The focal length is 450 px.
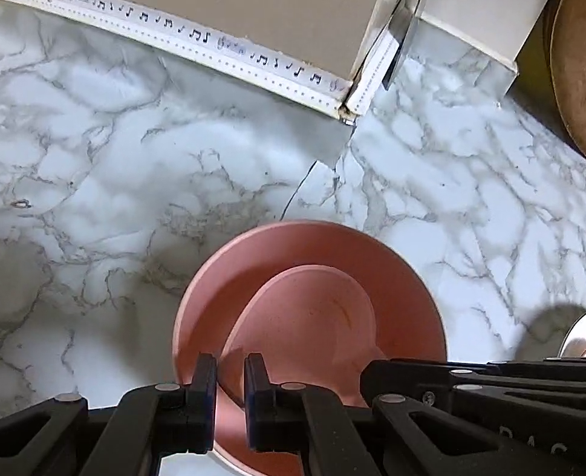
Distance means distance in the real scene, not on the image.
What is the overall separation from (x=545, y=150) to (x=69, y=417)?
1.787ft

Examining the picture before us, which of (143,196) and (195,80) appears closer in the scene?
(143,196)

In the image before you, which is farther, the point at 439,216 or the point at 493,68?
the point at 493,68

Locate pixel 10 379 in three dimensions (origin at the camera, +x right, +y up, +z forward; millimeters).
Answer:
(-156, -79, 208)

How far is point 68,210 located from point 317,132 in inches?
7.31

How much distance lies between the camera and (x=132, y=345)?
9.47 inches

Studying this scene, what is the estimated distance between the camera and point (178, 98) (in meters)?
0.354

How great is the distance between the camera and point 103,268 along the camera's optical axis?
26.1cm

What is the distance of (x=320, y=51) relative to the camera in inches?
11.58

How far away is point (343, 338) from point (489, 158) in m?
0.325

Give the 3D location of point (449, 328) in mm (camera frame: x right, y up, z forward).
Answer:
(111, -62, 301)

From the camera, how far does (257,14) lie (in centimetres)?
28.8

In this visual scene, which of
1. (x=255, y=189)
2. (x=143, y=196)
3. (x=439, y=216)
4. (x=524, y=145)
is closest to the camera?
(x=143, y=196)

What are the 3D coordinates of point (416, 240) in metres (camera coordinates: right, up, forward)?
(0.095, -0.001, 0.338)

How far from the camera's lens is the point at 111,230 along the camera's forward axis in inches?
10.94

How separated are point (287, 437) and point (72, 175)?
266 millimetres

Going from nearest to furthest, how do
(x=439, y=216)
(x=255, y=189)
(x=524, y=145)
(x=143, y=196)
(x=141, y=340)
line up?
(x=141, y=340), (x=143, y=196), (x=255, y=189), (x=439, y=216), (x=524, y=145)

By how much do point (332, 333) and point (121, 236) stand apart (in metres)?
0.164

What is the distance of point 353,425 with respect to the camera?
0.277 ft

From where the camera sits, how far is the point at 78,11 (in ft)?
1.057

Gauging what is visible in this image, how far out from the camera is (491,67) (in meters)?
0.461

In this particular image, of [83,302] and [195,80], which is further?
[195,80]

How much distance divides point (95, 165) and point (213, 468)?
222 mm
